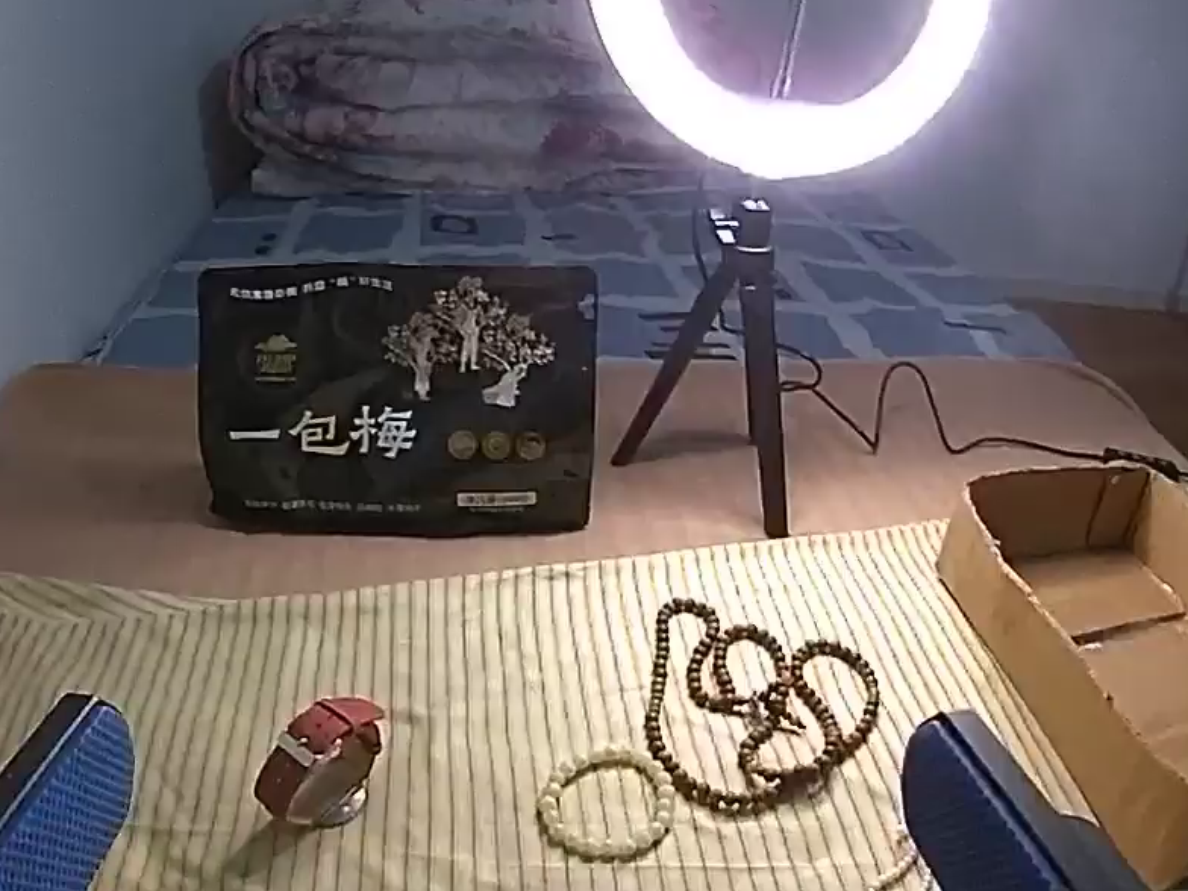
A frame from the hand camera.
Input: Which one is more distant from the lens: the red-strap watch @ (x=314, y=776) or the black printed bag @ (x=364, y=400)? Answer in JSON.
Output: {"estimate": "black printed bag"}
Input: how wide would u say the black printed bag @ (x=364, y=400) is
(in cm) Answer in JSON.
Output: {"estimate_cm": 16}
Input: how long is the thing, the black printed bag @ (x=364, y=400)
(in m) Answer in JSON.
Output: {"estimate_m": 0.23}
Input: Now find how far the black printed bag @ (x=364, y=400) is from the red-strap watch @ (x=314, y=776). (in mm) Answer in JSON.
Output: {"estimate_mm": 255}
